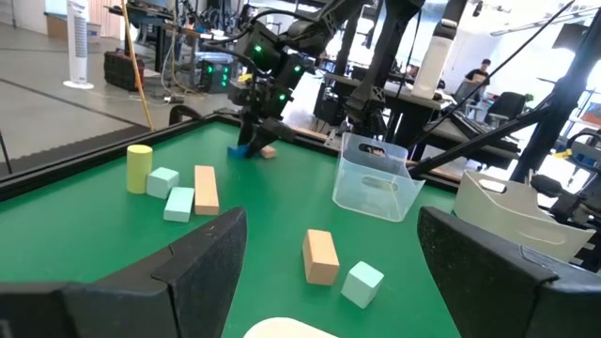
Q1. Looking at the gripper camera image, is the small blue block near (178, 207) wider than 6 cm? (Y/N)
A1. N

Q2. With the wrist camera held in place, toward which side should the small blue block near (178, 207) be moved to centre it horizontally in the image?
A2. right

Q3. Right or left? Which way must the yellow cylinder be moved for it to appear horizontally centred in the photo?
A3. right

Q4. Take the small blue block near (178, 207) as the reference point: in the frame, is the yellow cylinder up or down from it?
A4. up

